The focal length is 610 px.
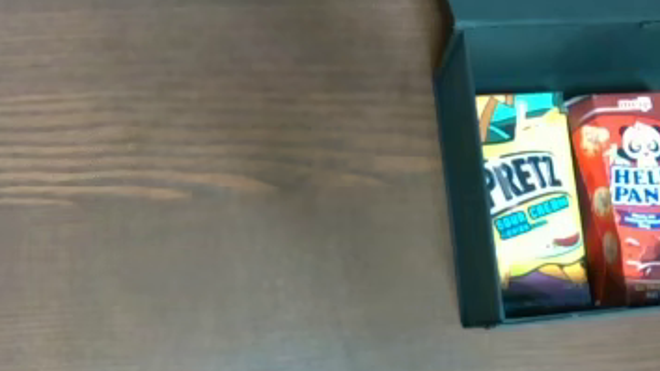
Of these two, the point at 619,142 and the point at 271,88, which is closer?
the point at 619,142

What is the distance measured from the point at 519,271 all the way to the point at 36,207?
324 millimetres

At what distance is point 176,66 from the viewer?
448 millimetres

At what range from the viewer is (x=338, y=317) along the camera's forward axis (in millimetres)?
406

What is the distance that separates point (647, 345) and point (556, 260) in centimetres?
10.2

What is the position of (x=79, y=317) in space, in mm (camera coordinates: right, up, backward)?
(-164, -87, -404)

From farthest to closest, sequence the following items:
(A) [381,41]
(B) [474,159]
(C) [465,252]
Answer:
1. (A) [381,41]
2. (C) [465,252]
3. (B) [474,159]

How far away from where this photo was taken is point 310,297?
0.41 metres

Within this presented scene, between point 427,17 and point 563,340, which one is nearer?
point 563,340

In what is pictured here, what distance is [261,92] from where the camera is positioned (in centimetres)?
44.4

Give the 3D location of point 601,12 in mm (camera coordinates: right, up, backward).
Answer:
(172, 109, -377)

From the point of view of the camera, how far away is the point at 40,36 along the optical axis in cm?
45.2

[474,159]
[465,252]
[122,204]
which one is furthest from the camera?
[122,204]

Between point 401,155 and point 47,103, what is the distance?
250 mm

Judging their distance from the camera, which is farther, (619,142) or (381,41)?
(381,41)

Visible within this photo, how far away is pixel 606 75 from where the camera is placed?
1.430ft

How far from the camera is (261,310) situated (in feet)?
1.33

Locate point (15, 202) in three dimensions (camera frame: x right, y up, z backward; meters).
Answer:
(-0.210, -0.012, -0.423)

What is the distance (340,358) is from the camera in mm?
399

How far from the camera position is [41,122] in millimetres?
436

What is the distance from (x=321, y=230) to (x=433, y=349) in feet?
0.37

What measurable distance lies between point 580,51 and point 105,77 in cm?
33.0

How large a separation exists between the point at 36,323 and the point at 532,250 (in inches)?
12.85
